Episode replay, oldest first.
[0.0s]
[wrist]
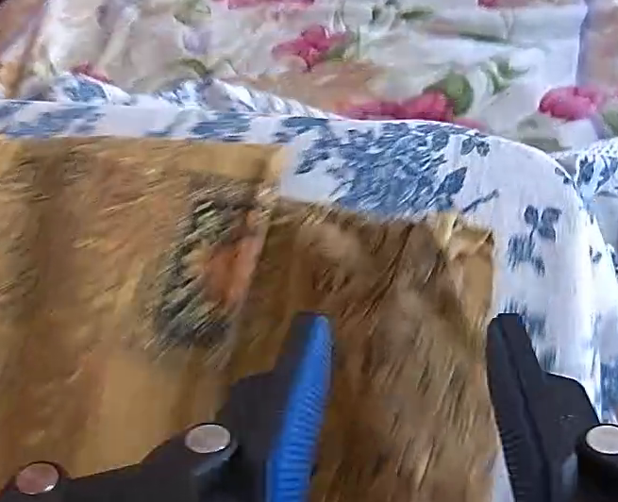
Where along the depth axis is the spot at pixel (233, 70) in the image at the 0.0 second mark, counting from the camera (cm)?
78.8
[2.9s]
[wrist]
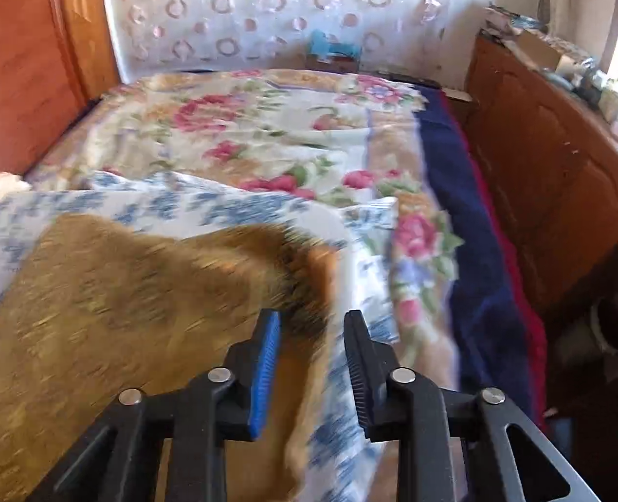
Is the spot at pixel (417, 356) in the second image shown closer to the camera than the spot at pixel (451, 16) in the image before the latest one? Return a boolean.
true
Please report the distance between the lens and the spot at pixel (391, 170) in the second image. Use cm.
77.8
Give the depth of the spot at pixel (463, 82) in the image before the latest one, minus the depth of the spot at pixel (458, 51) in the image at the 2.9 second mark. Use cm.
-73.1
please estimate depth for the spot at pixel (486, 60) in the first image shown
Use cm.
75.8
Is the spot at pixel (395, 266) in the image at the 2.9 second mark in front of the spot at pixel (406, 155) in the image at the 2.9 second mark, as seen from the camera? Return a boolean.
true
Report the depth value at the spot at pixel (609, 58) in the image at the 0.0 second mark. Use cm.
74.4
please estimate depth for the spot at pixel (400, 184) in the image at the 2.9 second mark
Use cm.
74.3
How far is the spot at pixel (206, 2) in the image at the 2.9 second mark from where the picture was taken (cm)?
134.4
